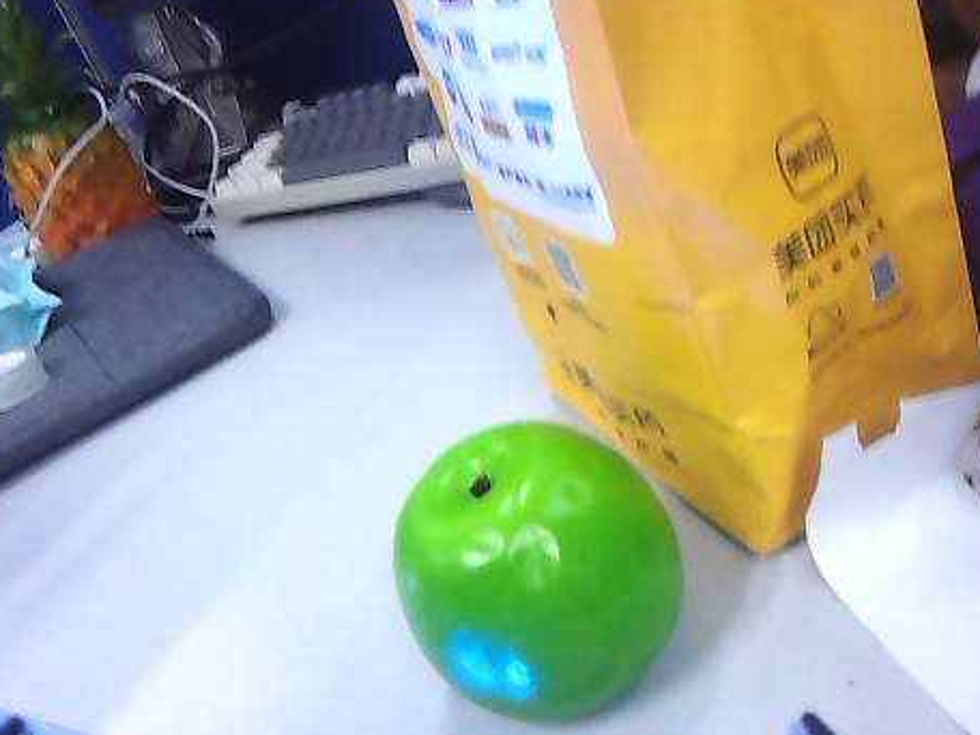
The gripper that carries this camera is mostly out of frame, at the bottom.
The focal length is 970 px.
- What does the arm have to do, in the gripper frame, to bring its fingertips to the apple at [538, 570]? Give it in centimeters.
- right: 1.5 cm, down: 9.9 cm, forward: 12.5 cm
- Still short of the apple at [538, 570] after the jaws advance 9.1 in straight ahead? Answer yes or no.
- no
